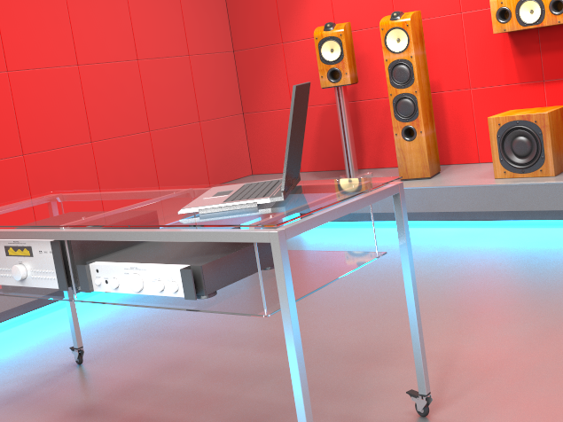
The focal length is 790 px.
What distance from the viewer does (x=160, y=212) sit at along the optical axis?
2.12 meters

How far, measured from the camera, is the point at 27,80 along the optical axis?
4.83m

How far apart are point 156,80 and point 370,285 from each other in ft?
8.87

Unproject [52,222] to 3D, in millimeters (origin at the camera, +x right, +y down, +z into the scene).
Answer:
(-631, 28, 2249)

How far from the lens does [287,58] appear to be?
5.94 metres

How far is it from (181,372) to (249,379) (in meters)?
0.31

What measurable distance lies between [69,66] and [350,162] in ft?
6.22

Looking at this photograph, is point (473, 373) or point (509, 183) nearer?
point (473, 373)

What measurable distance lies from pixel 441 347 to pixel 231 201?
112 centimetres

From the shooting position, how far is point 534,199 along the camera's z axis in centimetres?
415

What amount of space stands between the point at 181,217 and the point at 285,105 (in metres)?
4.15

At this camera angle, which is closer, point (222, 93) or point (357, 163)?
point (357, 163)

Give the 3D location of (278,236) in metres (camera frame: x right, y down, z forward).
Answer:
(0.00, 0.05, 1.70)

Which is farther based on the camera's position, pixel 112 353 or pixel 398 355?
pixel 112 353

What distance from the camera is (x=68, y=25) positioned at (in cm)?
506

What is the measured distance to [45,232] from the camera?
7.24 ft

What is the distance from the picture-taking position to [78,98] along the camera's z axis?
5.11 metres

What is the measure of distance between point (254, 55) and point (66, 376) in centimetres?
360

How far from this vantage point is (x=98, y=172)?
17.2 ft

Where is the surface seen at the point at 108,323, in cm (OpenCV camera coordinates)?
(-78, 51, 372)

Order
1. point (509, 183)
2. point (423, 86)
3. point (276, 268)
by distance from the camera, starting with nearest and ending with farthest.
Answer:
point (276, 268)
point (509, 183)
point (423, 86)

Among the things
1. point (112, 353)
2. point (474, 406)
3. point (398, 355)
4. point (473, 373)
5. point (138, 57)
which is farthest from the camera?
point (138, 57)

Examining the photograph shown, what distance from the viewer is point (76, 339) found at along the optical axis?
10.3 feet
